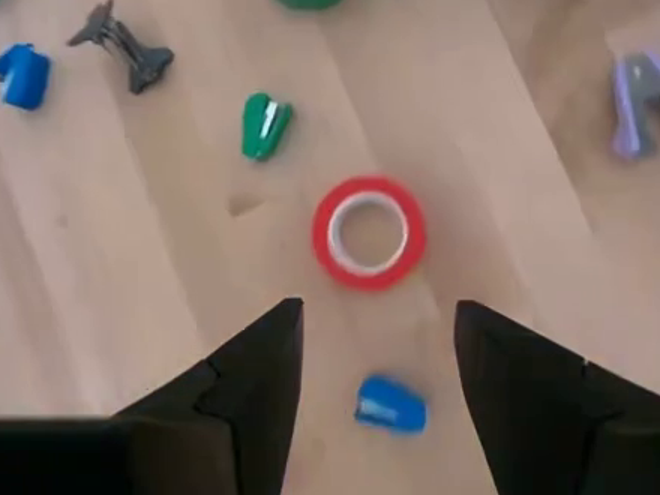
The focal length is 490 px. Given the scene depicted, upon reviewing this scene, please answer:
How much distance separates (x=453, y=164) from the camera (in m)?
0.277

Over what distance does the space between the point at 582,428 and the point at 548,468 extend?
12mm

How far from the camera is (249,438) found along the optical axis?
2.53 inches

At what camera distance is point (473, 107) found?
0.904ft

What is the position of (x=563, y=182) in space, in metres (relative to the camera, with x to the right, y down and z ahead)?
(0.129, -0.036, 0.266)

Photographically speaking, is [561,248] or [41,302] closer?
[561,248]

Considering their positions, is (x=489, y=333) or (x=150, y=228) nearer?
(x=489, y=333)

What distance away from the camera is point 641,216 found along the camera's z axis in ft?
0.846

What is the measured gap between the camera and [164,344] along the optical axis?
12.24 inches

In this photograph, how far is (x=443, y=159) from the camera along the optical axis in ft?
0.914

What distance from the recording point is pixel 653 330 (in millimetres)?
256

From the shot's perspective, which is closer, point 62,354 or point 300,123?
point 300,123

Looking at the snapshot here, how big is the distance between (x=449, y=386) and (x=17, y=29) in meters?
0.369

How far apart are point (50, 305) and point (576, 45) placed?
36.3 centimetres

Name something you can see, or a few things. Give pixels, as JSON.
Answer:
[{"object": "red ring-shaped tape roll", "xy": [371, 233]}]

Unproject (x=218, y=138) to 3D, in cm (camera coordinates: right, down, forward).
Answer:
(-7.0, -6.8, 30.5)

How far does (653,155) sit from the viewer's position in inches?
10.13

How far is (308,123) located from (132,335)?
6.88 inches
